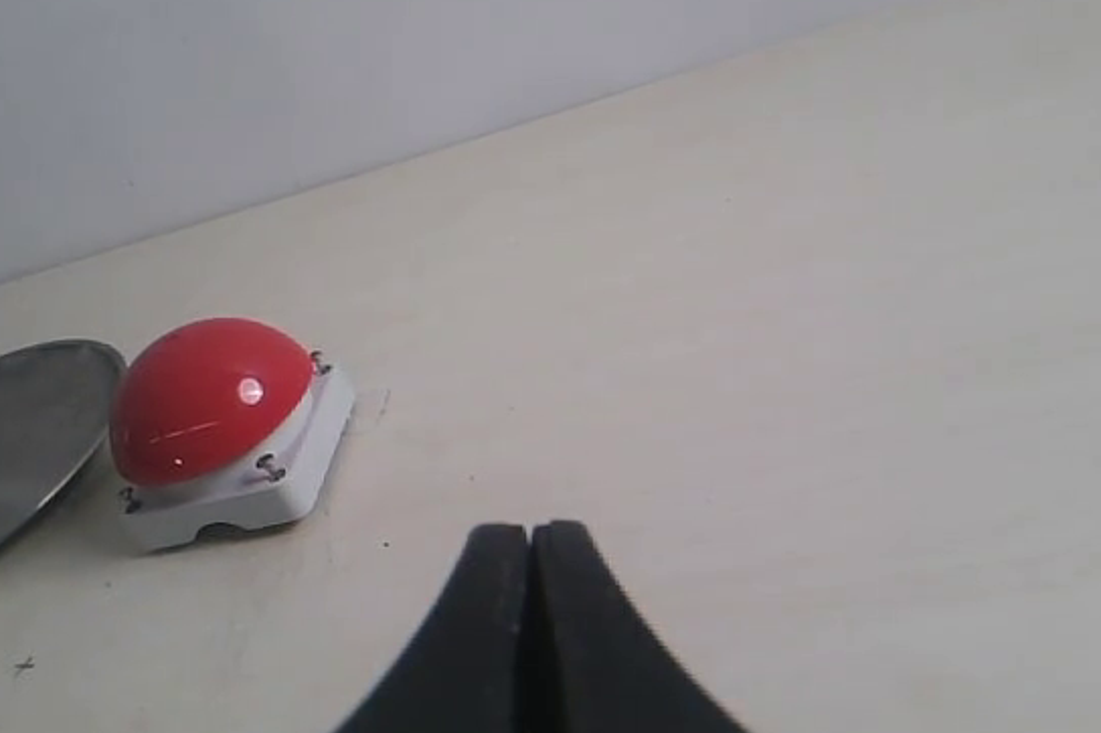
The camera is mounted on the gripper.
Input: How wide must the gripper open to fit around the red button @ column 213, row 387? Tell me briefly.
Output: Something like 3.5 inches.
